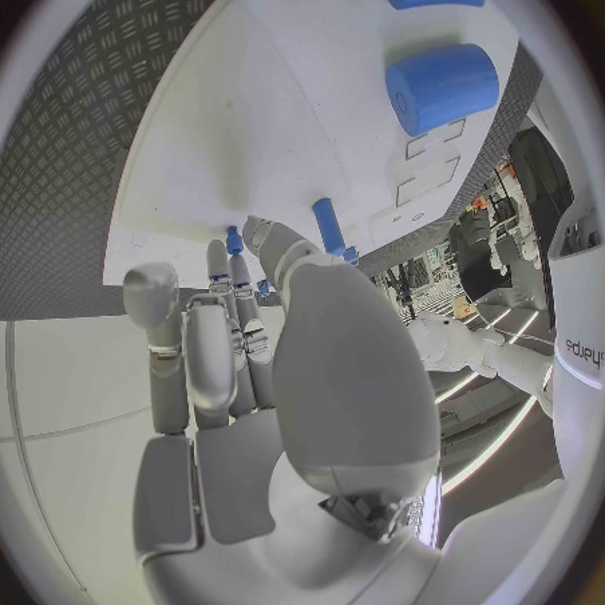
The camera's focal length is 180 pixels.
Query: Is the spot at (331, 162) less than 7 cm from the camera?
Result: No.
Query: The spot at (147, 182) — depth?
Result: About 6.5 cm.
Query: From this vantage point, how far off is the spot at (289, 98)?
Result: About 6.3 cm.
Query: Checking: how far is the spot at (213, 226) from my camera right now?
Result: About 12.3 cm.
